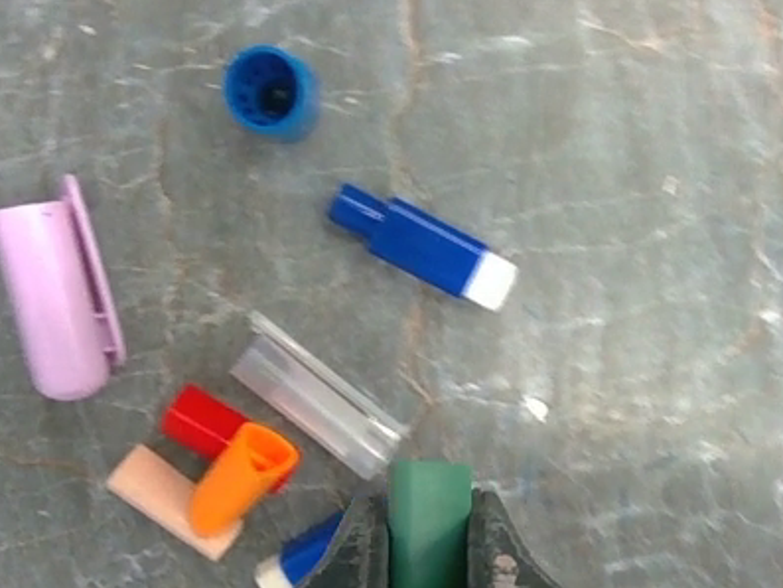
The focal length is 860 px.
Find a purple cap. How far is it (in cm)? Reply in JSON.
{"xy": [44, 233], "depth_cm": 16.6}
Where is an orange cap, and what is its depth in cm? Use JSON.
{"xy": [259, 460], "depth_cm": 18.0}
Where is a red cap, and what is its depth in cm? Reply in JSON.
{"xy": [200, 421], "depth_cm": 18.9}
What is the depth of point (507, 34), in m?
0.182
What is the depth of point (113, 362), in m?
0.181
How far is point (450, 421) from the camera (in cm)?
20.0
